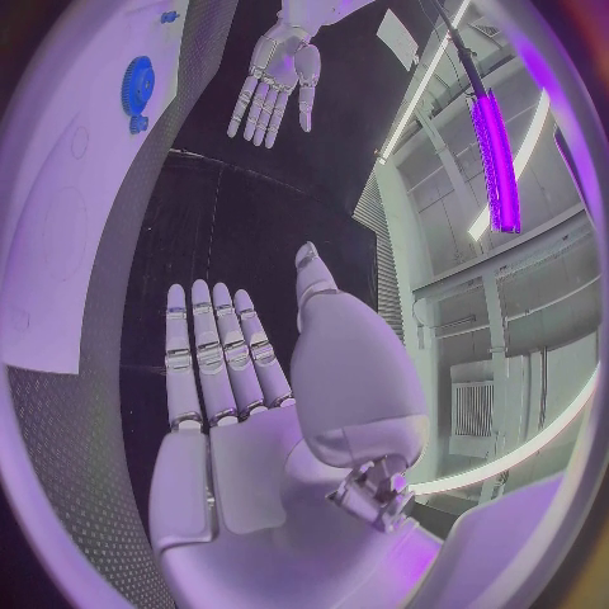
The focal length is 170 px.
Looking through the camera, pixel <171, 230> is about 2.0 ft away.
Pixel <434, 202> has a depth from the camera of 6.3 ft.
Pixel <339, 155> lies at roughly 2.9 ft from the camera.
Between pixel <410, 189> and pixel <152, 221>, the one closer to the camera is pixel <152, 221>.
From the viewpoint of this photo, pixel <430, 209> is 6.6 ft away.
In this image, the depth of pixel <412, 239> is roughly 6.5 ft.
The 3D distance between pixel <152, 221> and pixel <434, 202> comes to 10.4 ft.
